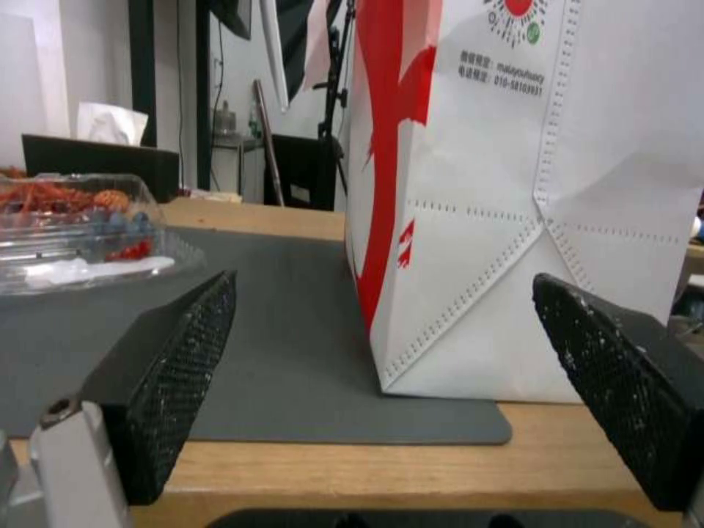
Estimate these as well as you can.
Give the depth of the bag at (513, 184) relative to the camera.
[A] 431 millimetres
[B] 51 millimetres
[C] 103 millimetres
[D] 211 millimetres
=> D
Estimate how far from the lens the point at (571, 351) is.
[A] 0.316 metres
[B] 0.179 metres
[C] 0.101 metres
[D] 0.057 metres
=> C
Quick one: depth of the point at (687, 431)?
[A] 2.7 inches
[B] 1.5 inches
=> A
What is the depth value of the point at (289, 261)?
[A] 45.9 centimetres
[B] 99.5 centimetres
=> A
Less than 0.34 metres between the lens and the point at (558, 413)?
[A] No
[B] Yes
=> B
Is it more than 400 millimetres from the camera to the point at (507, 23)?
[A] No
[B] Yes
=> A
